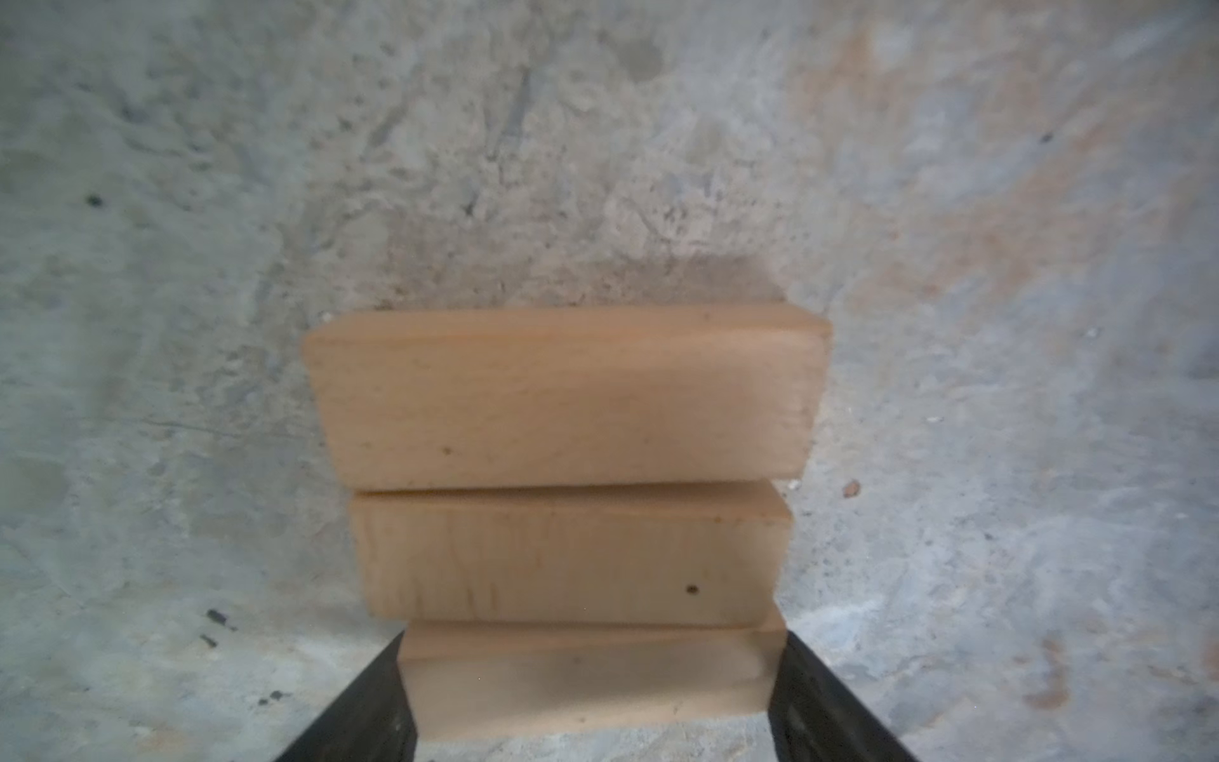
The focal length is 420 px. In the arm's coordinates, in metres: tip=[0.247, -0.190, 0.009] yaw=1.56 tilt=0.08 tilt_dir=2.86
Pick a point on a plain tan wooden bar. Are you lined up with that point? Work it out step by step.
Plain tan wooden bar: at (548, 427)
Where the gripper would land: (583, 653)
Offset right in the image ≈ -0.005 m
Offset up in the image ≈ 0.056 m
Image right, in the arm's axes = (cos(yaw), sin(yaw)) = (cos(1.56), sin(1.56)) = (0.011, 1.000)
Image up, in the arm's axes = (-sin(yaw), cos(yaw)) = (-1.000, 0.011)
Move = offset right × image right + offset up × image up = -0.005 × (0.011, 1.000) + 0.056 × (-1.000, 0.011) = (-0.056, -0.004) m
Goal = tip + move = (0.247, -0.190) + (-0.056, -0.004) = (0.191, -0.194) m
Distance to move = √((-0.056)² + (-0.004)²) = 0.056 m
Lined up (within 0.02 m)? 0.056 ≥ 0.02, so no
